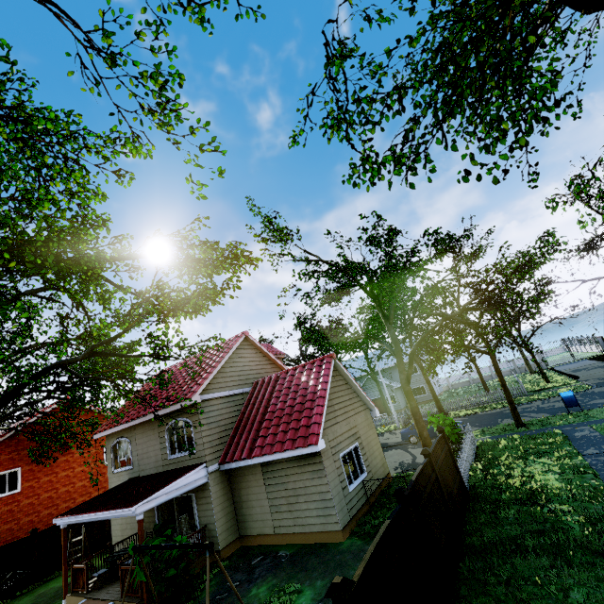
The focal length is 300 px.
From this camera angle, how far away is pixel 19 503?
1906 cm

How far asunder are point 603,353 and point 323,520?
52282 millimetres

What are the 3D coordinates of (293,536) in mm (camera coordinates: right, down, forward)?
(-343, 8985, 11570)

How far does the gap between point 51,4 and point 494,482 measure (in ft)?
70.2

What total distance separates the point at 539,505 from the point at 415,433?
13463mm

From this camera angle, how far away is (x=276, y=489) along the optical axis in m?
12.2

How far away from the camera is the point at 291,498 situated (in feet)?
38.7

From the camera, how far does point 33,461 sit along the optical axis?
19203mm

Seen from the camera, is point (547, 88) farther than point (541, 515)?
No

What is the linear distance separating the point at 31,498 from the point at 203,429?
16.2 meters

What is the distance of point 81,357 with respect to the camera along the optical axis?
25.5 ft

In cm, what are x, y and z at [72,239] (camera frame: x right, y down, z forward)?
(-671, -183, 882)

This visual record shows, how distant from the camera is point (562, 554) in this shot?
694 centimetres

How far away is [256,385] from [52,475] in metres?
16.9

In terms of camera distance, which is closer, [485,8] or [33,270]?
[485,8]

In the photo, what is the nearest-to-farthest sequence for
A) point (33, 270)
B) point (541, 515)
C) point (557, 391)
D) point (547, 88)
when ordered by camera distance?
point (547, 88), point (33, 270), point (541, 515), point (557, 391)

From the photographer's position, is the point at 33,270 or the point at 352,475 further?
the point at 352,475

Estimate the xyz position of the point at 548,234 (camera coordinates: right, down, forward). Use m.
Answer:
(10.56, -2.89, 12.92)

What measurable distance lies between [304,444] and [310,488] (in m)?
1.76

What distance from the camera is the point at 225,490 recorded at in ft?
43.1

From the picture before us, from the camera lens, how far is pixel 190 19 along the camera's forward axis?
1033cm

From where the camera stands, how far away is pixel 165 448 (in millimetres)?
14398

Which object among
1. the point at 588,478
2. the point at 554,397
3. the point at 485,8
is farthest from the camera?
the point at 554,397
